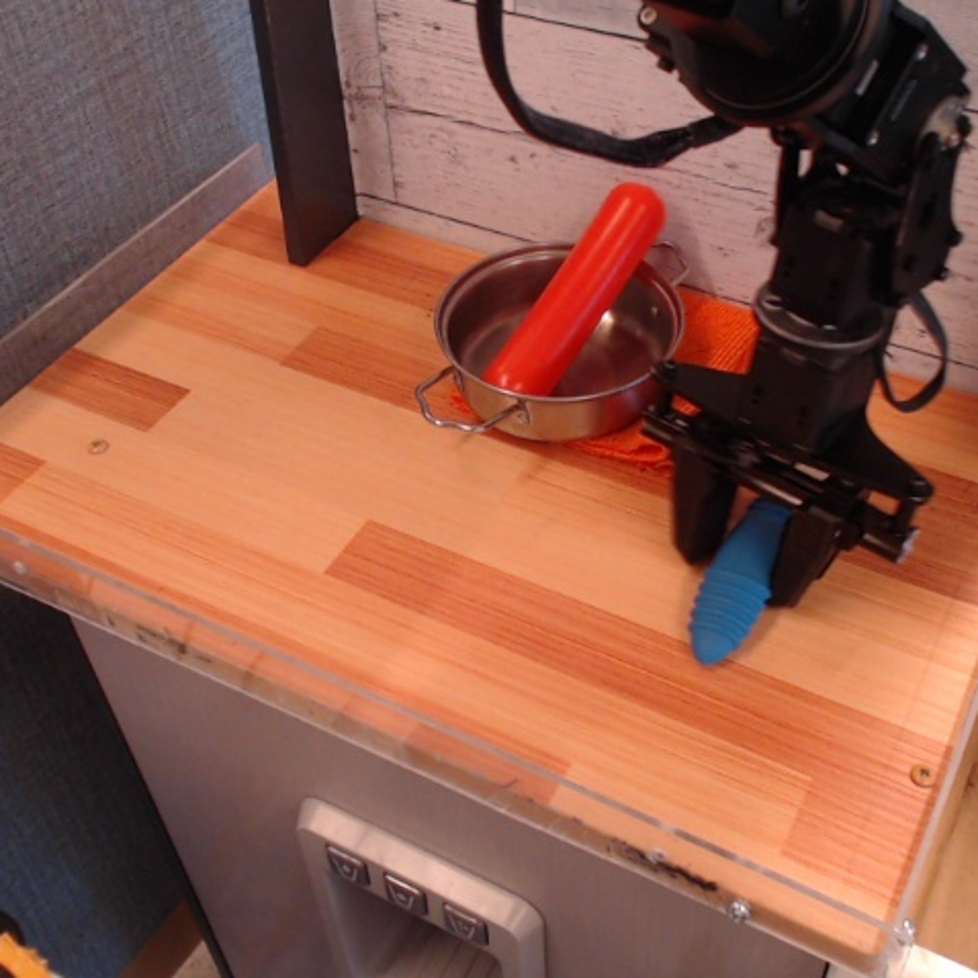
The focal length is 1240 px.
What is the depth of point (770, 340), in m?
0.38
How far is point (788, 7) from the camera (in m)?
0.25
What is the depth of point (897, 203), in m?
0.36
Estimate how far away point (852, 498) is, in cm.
40.2
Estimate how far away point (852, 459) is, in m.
0.40
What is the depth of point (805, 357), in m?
0.38
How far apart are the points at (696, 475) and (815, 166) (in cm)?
11.0
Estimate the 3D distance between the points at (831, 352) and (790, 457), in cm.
4.5
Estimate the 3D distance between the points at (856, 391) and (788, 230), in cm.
7.0
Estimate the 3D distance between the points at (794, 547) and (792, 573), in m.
0.01
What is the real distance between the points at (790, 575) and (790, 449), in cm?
4.9
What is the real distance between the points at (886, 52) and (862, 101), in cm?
1.3
